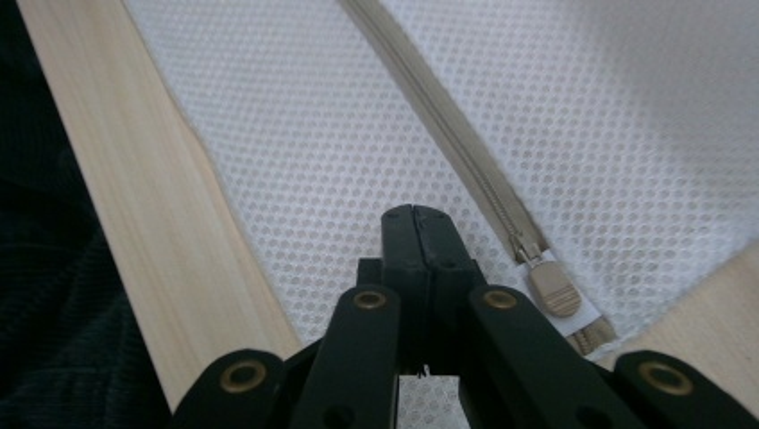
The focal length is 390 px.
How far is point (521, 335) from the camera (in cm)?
5.9
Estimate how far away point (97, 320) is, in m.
0.172
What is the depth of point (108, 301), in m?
0.174
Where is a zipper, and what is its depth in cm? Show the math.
Position in the image: (557, 297)
Opposite edges: (450, 161), (480, 141)
Apparent span = √((480 - 450)² + (161 - 141)²) = 36 px
Physical span ≈ 1.2 cm
Depth = focal length × physical span / apparent span = 390 × 1.2 / 36 = 13.0 cm
